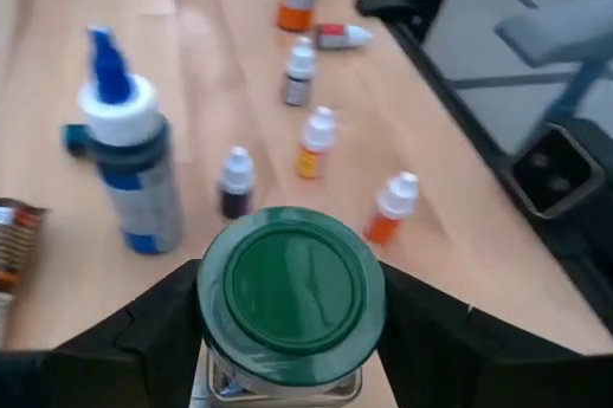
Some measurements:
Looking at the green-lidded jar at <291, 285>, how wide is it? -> 4.3 centimetres or so.
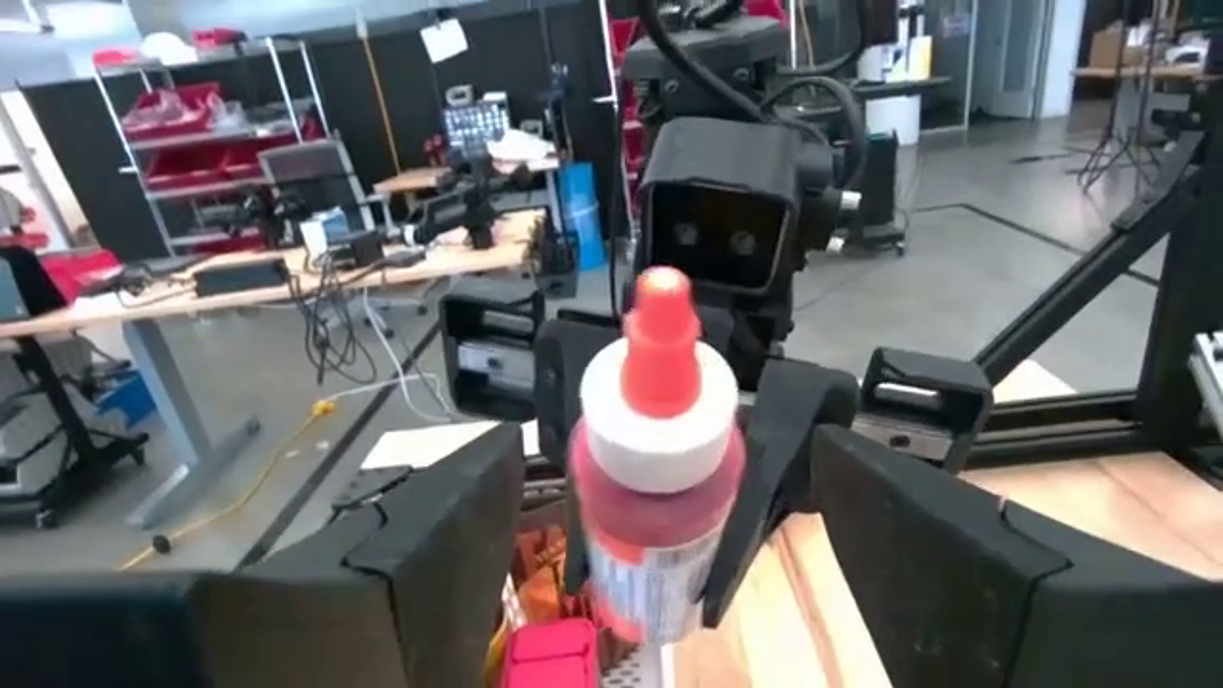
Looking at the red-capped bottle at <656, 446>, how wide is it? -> 3.5 centimetres or so.
